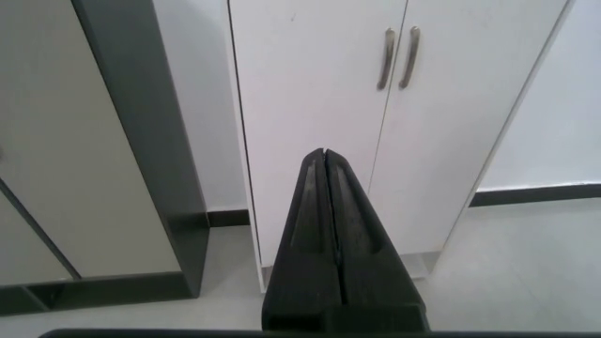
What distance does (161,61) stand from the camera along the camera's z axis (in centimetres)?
58.8

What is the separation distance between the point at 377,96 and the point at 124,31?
38.4 cm

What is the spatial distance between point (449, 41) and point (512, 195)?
2.578ft

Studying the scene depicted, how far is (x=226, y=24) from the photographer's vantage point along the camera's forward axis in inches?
14.56

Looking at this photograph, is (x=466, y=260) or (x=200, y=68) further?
(x=466, y=260)

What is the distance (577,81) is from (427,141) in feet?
1.81

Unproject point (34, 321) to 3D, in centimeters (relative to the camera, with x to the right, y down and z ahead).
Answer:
(-60.9, 34.2, 69.5)

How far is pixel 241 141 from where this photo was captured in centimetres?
47.6

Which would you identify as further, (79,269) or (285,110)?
(79,269)

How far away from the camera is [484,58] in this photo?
43.6 centimetres

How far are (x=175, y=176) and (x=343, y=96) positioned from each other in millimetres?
395

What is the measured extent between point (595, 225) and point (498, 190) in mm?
294

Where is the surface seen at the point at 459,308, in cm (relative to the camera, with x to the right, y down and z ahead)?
(39.3, 33.3, 74.1)

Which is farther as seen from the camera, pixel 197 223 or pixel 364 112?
pixel 197 223

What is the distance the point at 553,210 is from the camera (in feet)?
3.12

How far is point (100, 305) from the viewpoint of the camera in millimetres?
717

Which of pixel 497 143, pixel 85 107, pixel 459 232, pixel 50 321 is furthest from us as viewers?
pixel 459 232

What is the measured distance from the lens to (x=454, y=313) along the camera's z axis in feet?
2.41

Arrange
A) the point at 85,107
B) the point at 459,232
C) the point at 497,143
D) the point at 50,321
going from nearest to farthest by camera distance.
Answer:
the point at 85,107, the point at 497,143, the point at 50,321, the point at 459,232

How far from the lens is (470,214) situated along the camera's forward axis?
0.93 meters

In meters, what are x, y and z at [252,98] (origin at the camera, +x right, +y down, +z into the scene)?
(-0.067, -0.107, 0.434)

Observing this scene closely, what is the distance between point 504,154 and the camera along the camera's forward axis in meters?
0.88

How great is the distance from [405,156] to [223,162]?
1.514 feet
